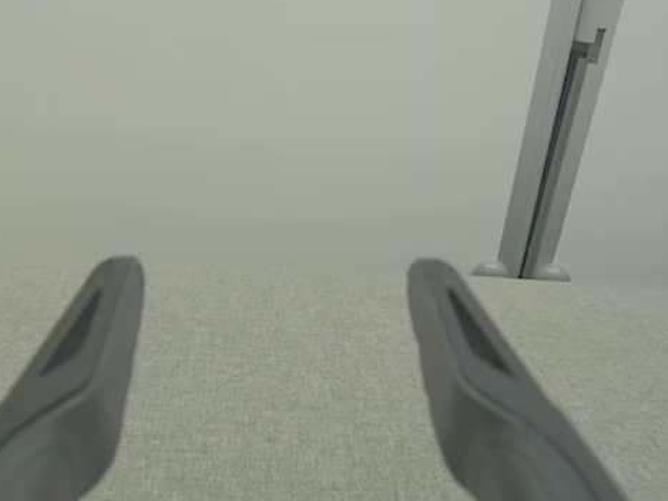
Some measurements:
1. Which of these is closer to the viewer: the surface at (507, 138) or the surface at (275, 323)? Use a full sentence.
Of the surface at (507, 138) and the surface at (275, 323), the lower depth value goes to the surface at (275, 323).
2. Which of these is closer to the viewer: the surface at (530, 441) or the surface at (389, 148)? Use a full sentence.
Of the surface at (530, 441) and the surface at (389, 148), the lower depth value goes to the surface at (530, 441).
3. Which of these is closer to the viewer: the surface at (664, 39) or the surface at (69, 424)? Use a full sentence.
Of the surface at (664, 39) and the surface at (69, 424), the lower depth value goes to the surface at (69, 424).
